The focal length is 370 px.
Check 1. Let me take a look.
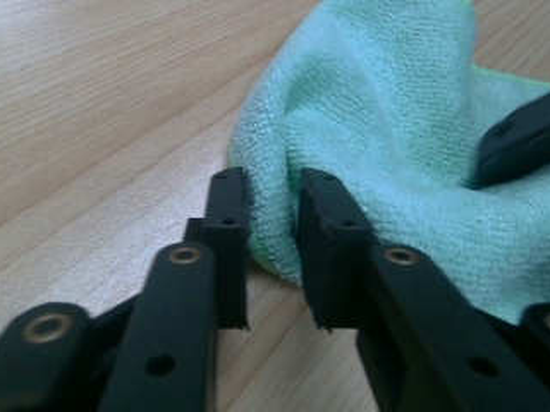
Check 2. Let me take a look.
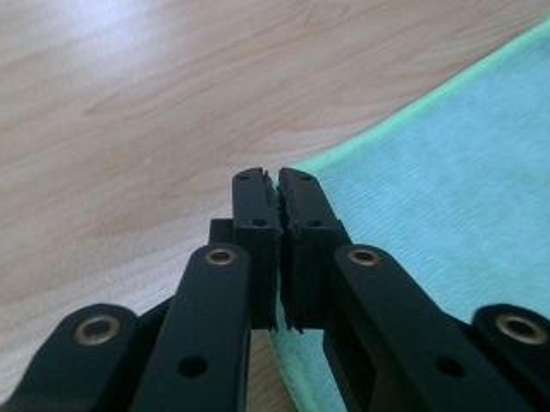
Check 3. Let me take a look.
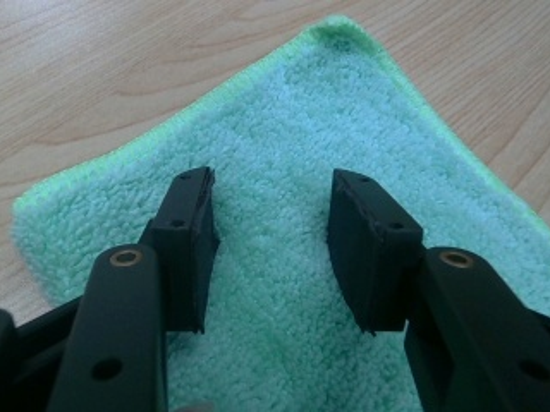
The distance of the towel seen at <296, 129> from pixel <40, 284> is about 3.2 inches.
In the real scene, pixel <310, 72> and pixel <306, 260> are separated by 2.4 inches, point to point.
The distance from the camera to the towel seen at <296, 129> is 4.4 inches.
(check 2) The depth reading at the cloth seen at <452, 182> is 6.8 inches.
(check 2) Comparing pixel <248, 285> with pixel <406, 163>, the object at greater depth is pixel <406, 163>.
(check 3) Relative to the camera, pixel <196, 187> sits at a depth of 3.4 inches.
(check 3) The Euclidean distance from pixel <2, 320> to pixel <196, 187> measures 1.8 inches.
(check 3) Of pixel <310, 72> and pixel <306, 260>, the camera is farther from pixel <310, 72>.
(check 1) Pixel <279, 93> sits 4.2 inches from the camera.
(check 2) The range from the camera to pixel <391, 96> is 7.5 inches.
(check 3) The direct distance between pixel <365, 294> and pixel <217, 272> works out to 1.4 inches.
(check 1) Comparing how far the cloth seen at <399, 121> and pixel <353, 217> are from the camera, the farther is the cloth seen at <399, 121>.
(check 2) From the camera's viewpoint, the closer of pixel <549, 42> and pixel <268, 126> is pixel <268, 126>.
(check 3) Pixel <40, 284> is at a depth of 3.6 inches.
